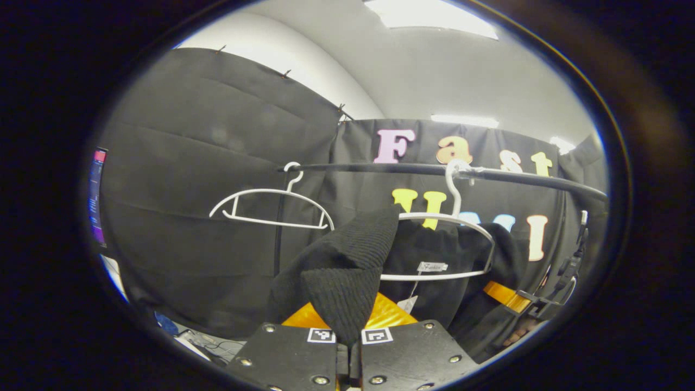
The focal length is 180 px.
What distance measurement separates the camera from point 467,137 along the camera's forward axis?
2.827ft

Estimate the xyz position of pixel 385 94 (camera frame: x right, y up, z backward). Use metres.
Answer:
(0.650, 1.988, -2.420)

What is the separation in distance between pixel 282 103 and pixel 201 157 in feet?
2.279

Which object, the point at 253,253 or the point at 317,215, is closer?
the point at 253,253

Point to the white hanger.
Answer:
(434, 274)

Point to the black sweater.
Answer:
[347, 271]

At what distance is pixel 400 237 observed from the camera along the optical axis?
0.706 ft

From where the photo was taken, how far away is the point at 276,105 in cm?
95.0

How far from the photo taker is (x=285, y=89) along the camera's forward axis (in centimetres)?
99.8

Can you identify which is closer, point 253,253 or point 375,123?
point 253,253

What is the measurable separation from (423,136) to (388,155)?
1.008ft

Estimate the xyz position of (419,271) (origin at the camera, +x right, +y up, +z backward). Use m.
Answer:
(0.100, -0.116, -0.204)

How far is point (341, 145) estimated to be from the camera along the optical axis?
141.7 cm

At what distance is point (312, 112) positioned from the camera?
4.040 feet

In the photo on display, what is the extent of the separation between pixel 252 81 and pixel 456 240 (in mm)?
1353

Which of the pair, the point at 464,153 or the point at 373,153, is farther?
the point at 373,153

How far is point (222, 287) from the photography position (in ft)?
2.176

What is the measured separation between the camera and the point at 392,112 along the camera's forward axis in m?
2.903

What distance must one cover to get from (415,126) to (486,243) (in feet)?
3.906
